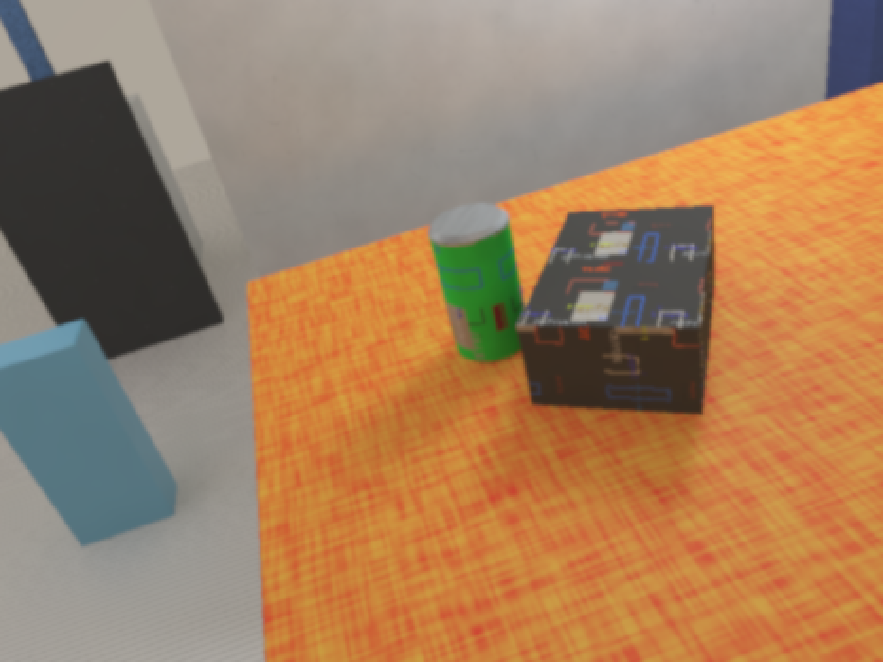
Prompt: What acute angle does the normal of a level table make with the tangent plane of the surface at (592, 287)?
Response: 90 deg

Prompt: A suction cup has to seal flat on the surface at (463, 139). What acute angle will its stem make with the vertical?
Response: 90 deg

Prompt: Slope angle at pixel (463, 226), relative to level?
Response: 1 deg

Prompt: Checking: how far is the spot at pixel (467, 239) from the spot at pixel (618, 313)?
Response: 13 centimetres

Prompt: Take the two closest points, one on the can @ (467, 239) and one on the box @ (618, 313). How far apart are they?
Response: 2 centimetres

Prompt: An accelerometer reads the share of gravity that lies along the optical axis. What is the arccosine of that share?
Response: 58 deg

